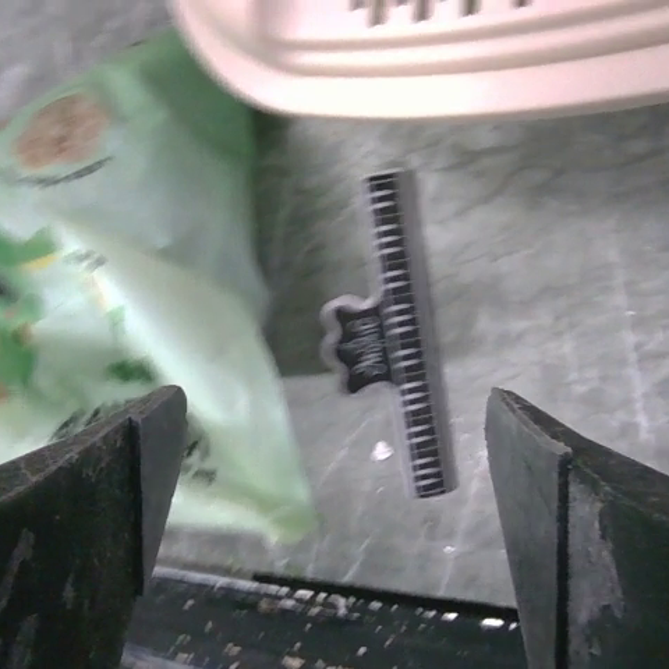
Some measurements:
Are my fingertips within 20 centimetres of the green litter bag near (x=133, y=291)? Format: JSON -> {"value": true}
